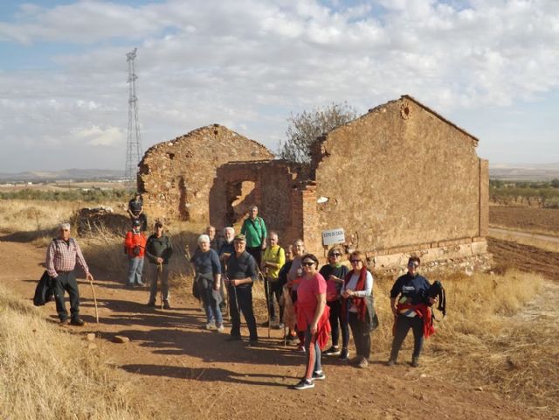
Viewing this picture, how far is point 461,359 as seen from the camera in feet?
23.6

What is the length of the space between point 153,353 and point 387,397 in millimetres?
3248

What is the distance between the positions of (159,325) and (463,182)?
32.3ft

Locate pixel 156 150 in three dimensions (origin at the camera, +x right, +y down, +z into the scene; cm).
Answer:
(-498, -243, 2105)

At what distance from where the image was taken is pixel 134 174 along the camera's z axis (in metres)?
25.8

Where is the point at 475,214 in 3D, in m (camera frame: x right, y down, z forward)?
(5.71, 0.14, 15.09)

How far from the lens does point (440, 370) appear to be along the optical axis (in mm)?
6895

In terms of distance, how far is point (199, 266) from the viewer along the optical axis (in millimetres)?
8062

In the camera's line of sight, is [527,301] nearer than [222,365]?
No

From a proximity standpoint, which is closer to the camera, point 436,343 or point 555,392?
point 555,392

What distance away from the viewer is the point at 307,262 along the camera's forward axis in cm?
611

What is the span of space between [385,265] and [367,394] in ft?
23.1

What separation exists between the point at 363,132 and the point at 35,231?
13.1 metres

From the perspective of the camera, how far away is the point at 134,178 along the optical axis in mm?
26547

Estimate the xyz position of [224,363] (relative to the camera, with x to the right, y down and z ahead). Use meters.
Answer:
(-0.74, 2.05, 6.91)

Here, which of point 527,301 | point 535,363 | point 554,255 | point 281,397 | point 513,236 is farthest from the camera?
point 513,236

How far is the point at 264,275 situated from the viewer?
8352 millimetres

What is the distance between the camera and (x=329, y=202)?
11.8 metres

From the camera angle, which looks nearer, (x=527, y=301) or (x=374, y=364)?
(x=374, y=364)

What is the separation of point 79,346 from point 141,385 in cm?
135

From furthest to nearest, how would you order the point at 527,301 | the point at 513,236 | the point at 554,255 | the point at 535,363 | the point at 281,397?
the point at 513,236 > the point at 554,255 > the point at 527,301 > the point at 535,363 > the point at 281,397

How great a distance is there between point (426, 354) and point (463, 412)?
178 cm

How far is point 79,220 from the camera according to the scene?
18766 mm
